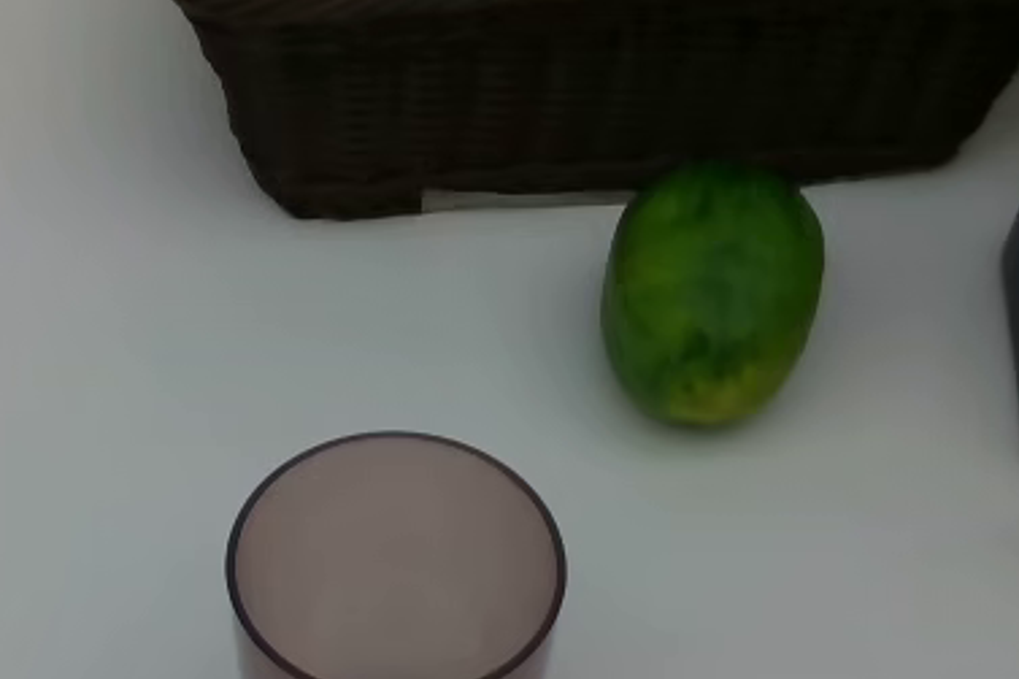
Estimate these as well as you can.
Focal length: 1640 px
- the lime grip opening: 5.9 centimeters.
- greater camera distance (the upright purple-brown cup, the lime): The lime.
- the dark basket distance from lens: 49.9 centimeters.
